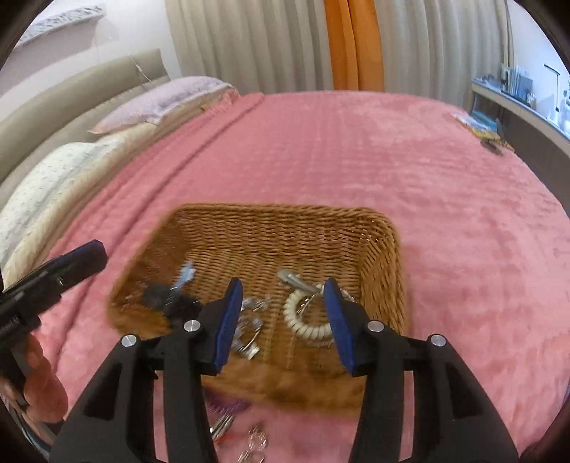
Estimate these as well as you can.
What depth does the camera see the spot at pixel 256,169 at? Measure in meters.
0.432
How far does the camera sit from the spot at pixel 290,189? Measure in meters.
0.360
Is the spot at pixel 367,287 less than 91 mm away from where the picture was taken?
no
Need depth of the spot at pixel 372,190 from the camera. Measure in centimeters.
32.8
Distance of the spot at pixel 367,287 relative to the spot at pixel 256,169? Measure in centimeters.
32.7
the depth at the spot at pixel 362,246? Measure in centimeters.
22.0
